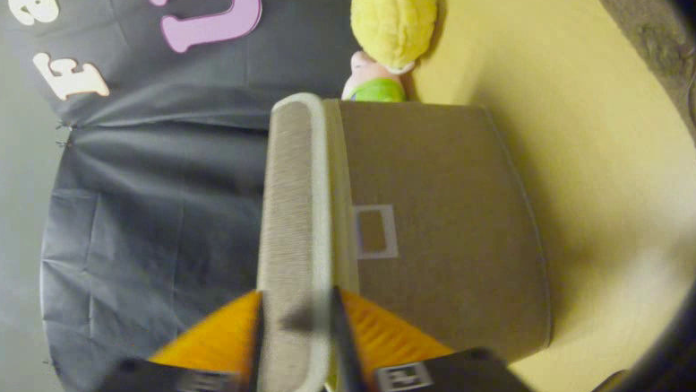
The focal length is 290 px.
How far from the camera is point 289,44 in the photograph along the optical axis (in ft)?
2.313

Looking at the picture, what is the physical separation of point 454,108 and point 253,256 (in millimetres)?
723

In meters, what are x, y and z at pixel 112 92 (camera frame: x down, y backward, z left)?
(-0.450, -0.791, 0.888)

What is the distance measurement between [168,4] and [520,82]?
831 millimetres

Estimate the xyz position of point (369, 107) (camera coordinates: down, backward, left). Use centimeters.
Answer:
(-8.2, -23.1, -1.9)

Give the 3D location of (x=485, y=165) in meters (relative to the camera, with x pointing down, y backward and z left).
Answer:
(-0.026, -0.221, -0.113)

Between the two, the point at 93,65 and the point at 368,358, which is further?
the point at 93,65

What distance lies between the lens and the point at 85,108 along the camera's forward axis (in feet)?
2.764

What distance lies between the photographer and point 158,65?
716 mm

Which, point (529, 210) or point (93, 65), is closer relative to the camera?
point (529, 210)

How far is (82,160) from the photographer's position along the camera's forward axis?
87.3 cm

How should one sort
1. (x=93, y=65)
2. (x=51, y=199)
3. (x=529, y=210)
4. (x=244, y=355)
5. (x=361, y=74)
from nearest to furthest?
1. (x=244, y=355)
2. (x=529, y=210)
3. (x=361, y=74)
4. (x=93, y=65)
5. (x=51, y=199)

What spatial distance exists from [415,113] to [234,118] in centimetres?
83.8

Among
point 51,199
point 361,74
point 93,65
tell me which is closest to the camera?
point 361,74

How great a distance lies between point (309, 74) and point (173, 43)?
44.1 centimetres

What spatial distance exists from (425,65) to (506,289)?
1.217 ft

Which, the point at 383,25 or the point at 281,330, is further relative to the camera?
the point at 383,25

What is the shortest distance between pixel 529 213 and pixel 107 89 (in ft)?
4.223

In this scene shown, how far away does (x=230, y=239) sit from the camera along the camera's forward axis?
0.813 meters

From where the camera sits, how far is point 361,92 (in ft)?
1.482

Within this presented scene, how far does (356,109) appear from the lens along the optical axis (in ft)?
0.743

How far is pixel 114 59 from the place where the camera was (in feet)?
2.113

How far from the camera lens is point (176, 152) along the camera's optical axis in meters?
0.897
